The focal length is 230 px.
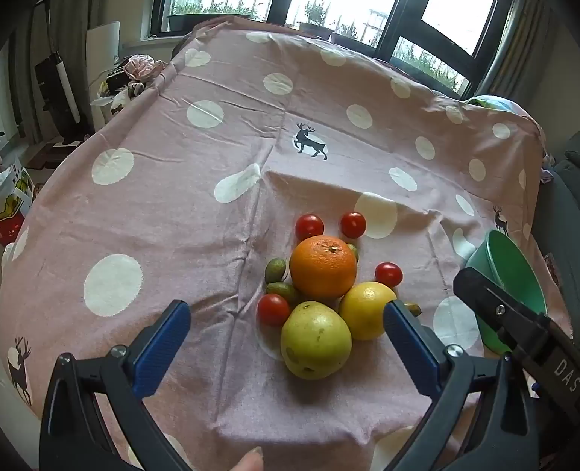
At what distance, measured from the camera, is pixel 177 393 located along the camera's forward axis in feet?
0.371

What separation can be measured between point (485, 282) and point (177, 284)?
214 millimetres

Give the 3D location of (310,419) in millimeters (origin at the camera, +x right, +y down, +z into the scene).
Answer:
(15, 127, 122)

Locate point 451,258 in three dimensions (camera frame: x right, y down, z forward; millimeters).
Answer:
(217, 30, 255)

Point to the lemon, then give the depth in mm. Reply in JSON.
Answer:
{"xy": [364, 310], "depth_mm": 170}

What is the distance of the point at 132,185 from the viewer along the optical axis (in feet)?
0.785

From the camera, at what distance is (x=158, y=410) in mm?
99

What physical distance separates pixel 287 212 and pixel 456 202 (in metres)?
0.413

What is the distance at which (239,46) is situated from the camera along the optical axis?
40.0 cm

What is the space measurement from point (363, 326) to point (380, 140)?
0.433 metres

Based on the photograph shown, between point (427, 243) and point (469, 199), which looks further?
point (469, 199)

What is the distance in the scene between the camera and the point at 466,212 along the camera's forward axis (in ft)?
1.340

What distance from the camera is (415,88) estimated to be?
0.482 m

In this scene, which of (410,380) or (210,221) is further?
(210,221)

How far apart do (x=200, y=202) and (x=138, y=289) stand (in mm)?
124

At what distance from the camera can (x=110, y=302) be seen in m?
0.155

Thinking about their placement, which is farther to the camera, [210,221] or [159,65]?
[159,65]

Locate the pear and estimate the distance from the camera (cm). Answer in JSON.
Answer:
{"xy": [316, 340], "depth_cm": 13.6}

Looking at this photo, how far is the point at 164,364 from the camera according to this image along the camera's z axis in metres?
0.076

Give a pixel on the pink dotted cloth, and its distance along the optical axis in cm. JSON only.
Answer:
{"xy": [168, 223], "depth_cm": 22.7}
